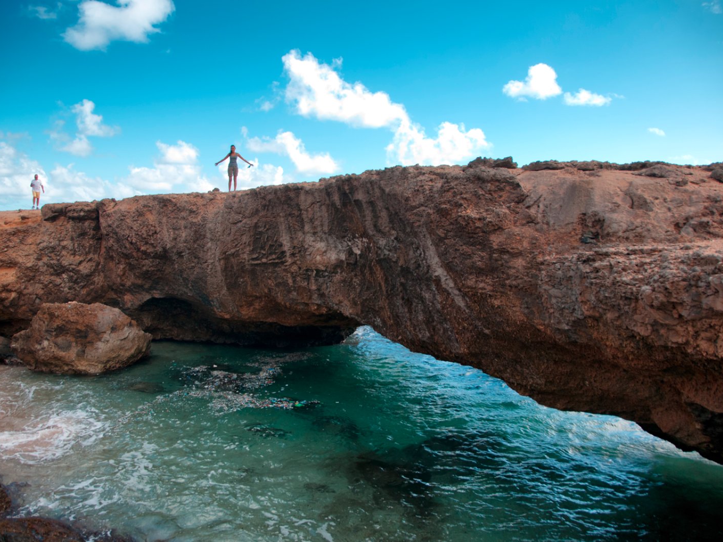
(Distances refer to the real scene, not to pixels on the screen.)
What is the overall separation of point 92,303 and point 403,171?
9.15 meters

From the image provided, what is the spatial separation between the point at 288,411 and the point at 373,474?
8.97 feet

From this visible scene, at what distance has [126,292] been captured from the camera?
12255mm

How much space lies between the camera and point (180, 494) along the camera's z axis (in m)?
6.11

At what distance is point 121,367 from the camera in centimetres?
1092

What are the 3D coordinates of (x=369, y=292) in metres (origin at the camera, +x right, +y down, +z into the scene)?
(0.14, 0.39, 8.60)

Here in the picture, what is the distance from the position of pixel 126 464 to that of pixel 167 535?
182 centimetres

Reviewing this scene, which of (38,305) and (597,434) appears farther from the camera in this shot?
(38,305)

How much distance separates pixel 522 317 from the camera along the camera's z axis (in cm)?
618

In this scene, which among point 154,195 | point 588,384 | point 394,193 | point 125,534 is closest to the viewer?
point 125,534

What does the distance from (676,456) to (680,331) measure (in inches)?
176

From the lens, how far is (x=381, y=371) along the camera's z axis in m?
12.0

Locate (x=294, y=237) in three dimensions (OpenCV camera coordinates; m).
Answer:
(-1.32, -0.66, 9.42)

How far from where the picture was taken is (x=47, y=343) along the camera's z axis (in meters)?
10.3

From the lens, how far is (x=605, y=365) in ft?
19.9

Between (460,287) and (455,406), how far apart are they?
392 cm

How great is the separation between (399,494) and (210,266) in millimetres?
6517

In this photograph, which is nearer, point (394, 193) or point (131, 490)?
point (131, 490)

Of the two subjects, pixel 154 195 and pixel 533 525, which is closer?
pixel 533 525

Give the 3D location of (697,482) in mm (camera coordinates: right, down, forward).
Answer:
(4866, 3068, 6952)

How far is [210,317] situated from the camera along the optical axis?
519 inches

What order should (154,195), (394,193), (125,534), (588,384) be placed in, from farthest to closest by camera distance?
1. (154,195)
2. (394,193)
3. (588,384)
4. (125,534)

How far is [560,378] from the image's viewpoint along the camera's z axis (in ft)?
21.5
